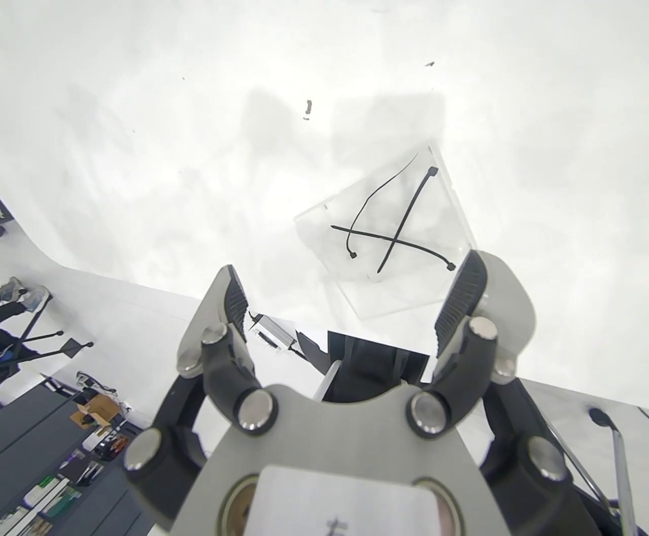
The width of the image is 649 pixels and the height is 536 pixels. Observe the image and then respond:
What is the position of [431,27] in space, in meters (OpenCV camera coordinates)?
(0.046, -0.116, 0.118)

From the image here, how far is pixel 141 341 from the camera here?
206.4 centimetres

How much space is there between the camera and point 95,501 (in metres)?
3.038

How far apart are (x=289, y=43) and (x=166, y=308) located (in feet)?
6.785

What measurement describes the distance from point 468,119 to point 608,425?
1.661m

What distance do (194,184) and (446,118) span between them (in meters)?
0.214

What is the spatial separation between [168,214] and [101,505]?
5.592 m

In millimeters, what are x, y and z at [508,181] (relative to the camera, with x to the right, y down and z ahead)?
(103, -43, 140)

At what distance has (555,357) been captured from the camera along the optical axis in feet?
0.623

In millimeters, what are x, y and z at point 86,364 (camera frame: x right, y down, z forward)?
(-3189, 1408, 2788)

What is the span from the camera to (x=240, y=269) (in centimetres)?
24.8

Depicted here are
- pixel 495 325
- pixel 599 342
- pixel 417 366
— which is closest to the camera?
pixel 495 325

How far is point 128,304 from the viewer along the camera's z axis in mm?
1797

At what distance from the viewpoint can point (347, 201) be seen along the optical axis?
0.580 ft

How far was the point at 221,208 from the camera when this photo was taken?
21.5 centimetres

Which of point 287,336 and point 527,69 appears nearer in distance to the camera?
point 527,69

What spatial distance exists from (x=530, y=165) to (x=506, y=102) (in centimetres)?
3.9

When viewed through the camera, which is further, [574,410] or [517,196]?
[574,410]

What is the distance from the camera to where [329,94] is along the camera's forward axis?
0.145 meters

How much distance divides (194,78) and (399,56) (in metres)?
0.146

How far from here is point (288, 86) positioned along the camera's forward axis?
15.0cm

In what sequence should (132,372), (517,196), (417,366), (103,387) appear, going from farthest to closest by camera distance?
1. (103,387)
2. (132,372)
3. (417,366)
4. (517,196)

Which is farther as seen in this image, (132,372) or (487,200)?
(132,372)
